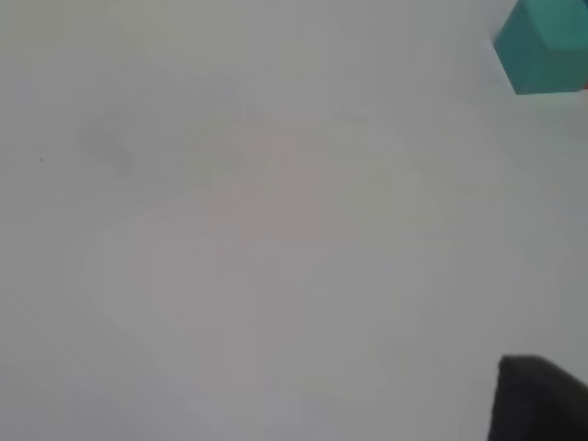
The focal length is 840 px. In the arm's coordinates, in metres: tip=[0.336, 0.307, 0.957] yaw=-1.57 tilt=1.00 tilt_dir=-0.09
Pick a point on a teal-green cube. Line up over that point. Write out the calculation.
Teal-green cube: pixel (553, 48)
Going straight down, the gripper lands: below the picture
Error right in the picture ≈ 0.215 m
Error up in the picture ≈ 0.262 m
Picture right, in the arm's axes = (cos(yaw), sin(yaw)) = (cos(-1.57), sin(-1.57)) = (0.001, -1.000)
Picture up, in the arm's axes = (-sin(yaw), cos(yaw)) = (1.000, 0.001)
Move = error right · picture right + error up · picture up = 0.215 · (0.001, -1.000) + 0.262 · (1.000, 0.001) = (0.262, -0.215) m
Target = tip + move = (0.336, 0.307) + (0.262, -0.215) = (0.598, 0.092) m
Distance to move = √(0.262² + (-0.215)²) = 0.339 m
Lined up before the move (within 0.02 m)? 0.339 ≥ 0.02, so no
